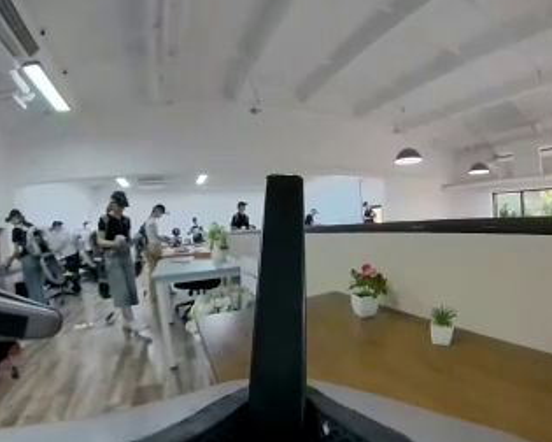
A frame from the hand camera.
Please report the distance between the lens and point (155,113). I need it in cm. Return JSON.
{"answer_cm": 403.0}
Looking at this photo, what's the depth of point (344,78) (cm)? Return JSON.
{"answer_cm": 389.5}
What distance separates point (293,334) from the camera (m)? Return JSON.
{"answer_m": 0.090}
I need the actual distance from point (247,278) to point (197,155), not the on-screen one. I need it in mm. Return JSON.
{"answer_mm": 3128}
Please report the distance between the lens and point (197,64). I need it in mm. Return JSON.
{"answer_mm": 3369}
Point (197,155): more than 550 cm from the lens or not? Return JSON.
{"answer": false}
